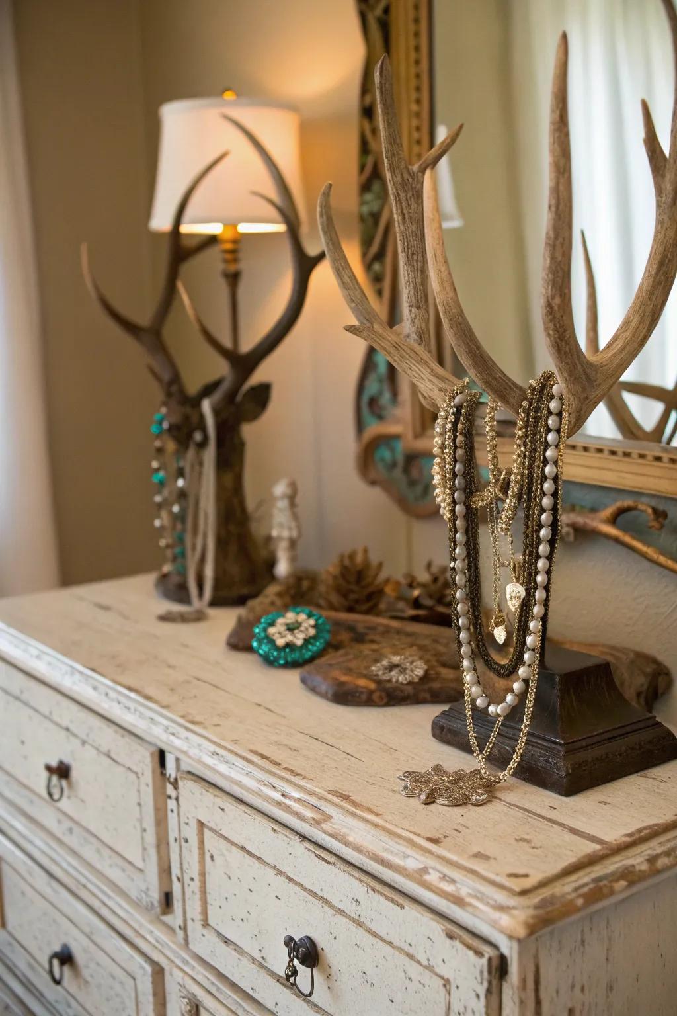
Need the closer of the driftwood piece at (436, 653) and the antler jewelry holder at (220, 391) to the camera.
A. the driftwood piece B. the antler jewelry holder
A
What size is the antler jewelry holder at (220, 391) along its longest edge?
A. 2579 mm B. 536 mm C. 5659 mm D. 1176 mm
B
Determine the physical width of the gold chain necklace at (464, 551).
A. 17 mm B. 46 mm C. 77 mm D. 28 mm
C
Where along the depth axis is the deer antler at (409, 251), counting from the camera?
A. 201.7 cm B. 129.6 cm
B
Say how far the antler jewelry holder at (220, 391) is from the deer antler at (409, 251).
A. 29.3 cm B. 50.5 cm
B
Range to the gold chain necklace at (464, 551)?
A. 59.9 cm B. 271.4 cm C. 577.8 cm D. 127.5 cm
D
